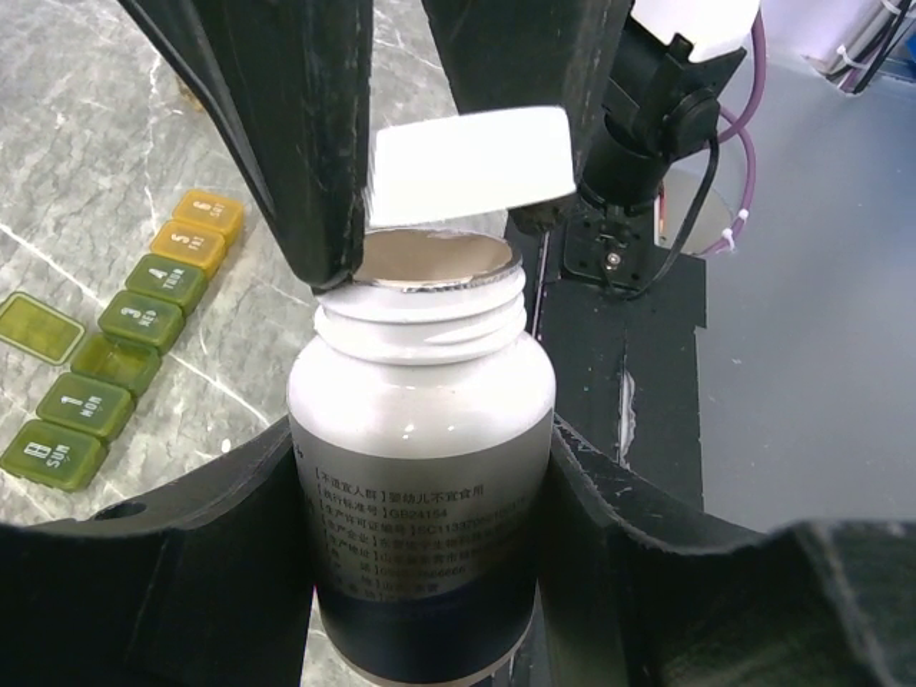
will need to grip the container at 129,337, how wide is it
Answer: 2.8cm
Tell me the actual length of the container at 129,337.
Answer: 4.2cm
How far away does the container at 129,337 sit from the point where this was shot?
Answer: 32.3cm
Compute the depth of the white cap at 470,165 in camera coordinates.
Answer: 7.2cm
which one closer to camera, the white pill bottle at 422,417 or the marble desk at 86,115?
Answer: The white pill bottle
